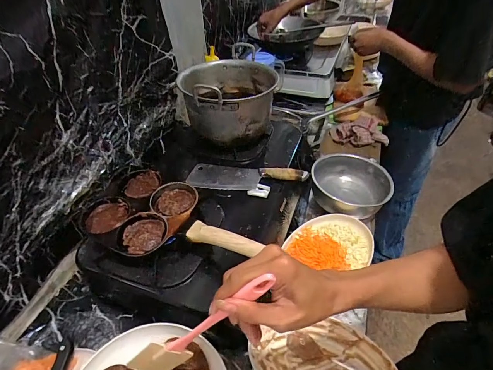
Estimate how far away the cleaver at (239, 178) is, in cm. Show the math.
Opposite edges: (188, 174), (303, 181)
Actual span ≈ 27.1 cm
Apparent span = √((303 - 188)² + (181 - 174)²) = 115 px
Focal length ≈ 300 px
Distance = focal length · actual span / apparent span = 300 · 27.1 / 115 = 70.7 cm
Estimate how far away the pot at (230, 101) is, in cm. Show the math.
Opposite edges: (175, 81), (283, 81)
Actual span ≈ 27.1 cm
Apparent span = 283 - 175 = 108 px
Distance = focal length · actual span / apparent span = 300 · 27.1 / 108 = 75.3 cm
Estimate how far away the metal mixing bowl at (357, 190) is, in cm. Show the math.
Opposite edges: (312, 186), (394, 186)
Actual span ≈ 21.2 cm
Apparent span = 394 - 312 = 82 px
Distance = focal length · actual span / apparent span = 300 · 21.2 / 82 = 77.6 cm
